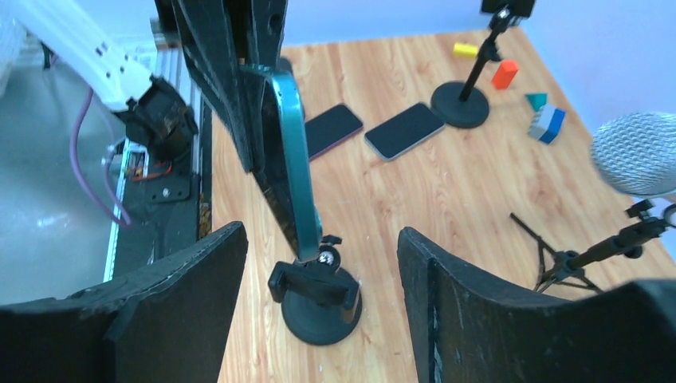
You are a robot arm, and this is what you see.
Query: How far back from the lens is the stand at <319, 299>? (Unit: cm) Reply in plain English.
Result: Depth: 29.3 centimetres.
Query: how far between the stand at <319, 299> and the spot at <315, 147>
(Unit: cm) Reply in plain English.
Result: 35.4 centimetres
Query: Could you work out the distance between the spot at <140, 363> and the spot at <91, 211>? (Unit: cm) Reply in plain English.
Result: I'd say 57.9 centimetres.
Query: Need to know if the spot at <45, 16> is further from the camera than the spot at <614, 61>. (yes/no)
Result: no
